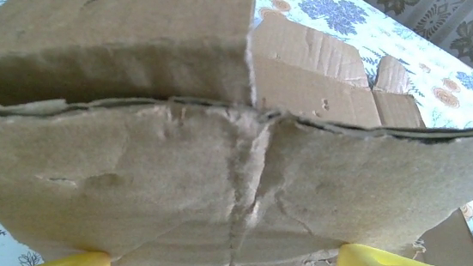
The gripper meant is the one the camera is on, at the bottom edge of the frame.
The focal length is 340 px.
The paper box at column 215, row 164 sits 4.2cm from the gripper's fingertips.
